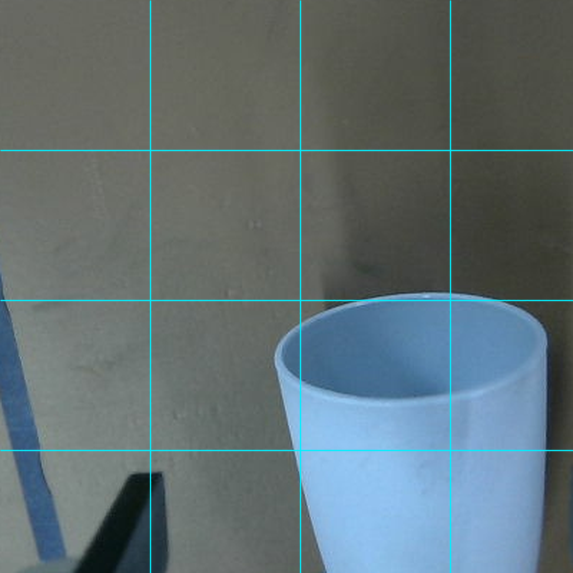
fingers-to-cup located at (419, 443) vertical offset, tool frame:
0.3 in up.
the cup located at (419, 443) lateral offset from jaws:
0.6 in right.
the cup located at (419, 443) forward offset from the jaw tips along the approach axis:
0.3 in.
